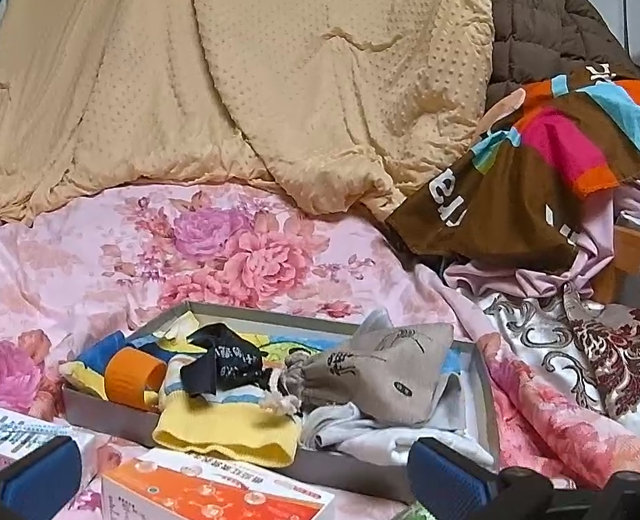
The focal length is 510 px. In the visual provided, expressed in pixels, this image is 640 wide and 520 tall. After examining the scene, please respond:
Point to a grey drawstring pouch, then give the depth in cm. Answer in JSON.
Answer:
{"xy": [383, 381], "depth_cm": 34.1}

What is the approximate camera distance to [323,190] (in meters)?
0.846

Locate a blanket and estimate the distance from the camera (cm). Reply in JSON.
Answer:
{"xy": [238, 46], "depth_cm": 106.4}

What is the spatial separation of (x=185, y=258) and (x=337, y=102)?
53.1 centimetres

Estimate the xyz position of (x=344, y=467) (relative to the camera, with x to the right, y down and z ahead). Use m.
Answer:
(0.019, 0.138, 0.324)

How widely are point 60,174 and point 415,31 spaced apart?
77.8 cm

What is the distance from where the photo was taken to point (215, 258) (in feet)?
2.541

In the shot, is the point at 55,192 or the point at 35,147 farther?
the point at 35,147

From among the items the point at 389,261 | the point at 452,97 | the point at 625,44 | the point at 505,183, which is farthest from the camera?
the point at 625,44

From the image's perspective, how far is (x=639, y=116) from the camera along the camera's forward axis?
0.623m

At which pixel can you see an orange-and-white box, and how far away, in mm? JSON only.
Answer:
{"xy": [218, 518], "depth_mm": 250}

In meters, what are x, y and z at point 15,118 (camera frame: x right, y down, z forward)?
(-0.675, -0.345, 0.986)

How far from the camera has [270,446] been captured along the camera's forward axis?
31.6cm

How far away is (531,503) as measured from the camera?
0.247 feet

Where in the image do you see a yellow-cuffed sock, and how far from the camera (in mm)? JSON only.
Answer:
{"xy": [232, 436], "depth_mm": 318}

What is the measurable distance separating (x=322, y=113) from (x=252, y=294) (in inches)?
19.88

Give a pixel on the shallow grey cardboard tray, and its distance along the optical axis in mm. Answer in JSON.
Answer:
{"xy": [114, 412], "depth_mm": 363}

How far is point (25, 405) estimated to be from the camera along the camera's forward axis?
371mm

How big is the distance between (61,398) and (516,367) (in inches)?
17.09

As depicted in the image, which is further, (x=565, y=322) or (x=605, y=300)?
(x=605, y=300)

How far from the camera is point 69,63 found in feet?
3.409

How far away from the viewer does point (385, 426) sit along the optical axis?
0.330 meters
